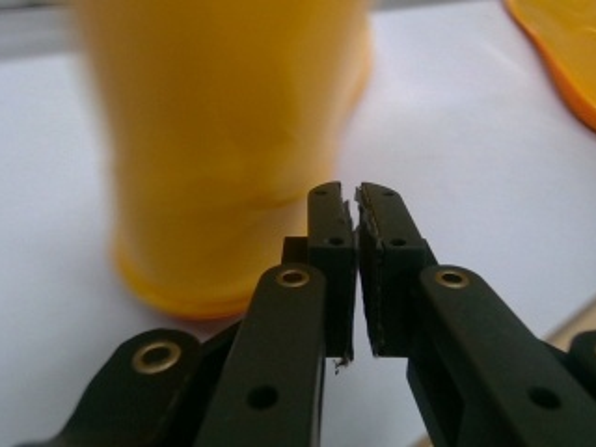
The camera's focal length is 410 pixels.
Is it the point at [317, 308] or the point at [13, 54] that's closer to the camera?
The point at [317, 308].

Does the point at [567, 157] appear deeper in the image than the point at [542, 282]?
Yep.

From the point at [13, 54], how far is the point at [272, 287], in millimetres?
~200 millimeters.

Which object, the point at [272, 287] or the point at [421, 216], has more distance to the camera?
The point at [421, 216].

